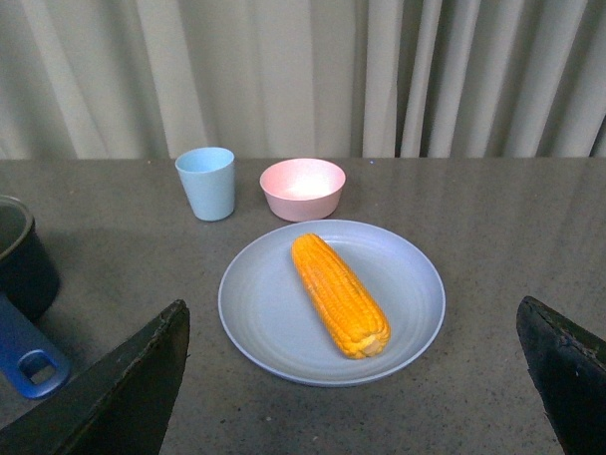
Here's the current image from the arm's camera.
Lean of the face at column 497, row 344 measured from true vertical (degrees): 90 degrees
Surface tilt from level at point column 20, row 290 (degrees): 84 degrees
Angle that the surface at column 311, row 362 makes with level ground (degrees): 2 degrees
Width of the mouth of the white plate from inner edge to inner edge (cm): 21 centimeters
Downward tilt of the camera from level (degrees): 34 degrees
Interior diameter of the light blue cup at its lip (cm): 7 centimeters
